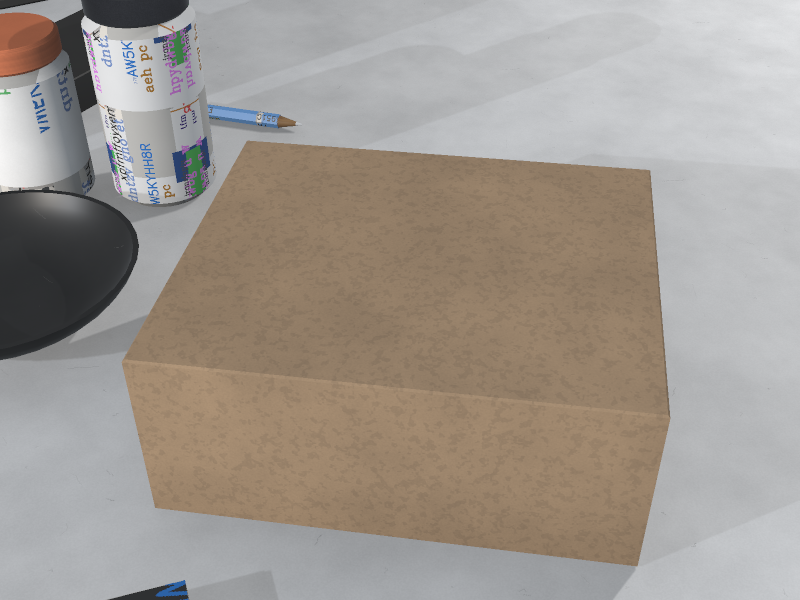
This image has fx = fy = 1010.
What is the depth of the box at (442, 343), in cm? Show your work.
True size: about 19.7 cm
Edges: (152, 308), (666, 371)
Size in pixels = sqrt((666 - 152)^2 + (371 - 308)^2) = 518 px
Distance from the camera = focal length * true size / size in pixels = 1010 * 19.7 / 518 = 38.4 cm
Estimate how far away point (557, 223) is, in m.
0.441
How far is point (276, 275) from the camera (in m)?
0.411
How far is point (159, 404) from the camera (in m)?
0.381
